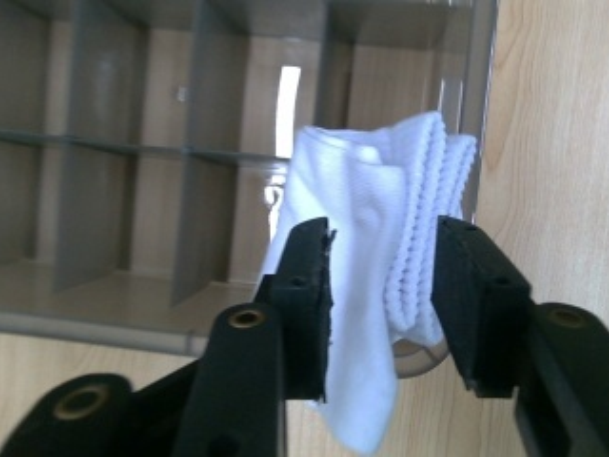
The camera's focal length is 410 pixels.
Of the pair the point at <537, 296> and the sock at <368, 185>, the one farther out is the point at <537, 296>.
The point at <50, 219> is at a depth of 0.254 m.
Seen from the camera, the point at <82, 44> lies at a depth of 0.203 m.
Comparing the point at <105, 387> with the point at <412, 183>, the object at greater depth is the point at <412, 183>.
A straight line from the sock at <368, 185> to the point at <537, 296> would be 0.146 m long.
The camera sees the point at <273, 115> at a depth of 0.233 m.
In the real scene, the point at <50, 219> and the point at <273, 115> are separated by 0.146 m, point to point.
The point at <86, 107> has a depth from the camera of 0.210 m.
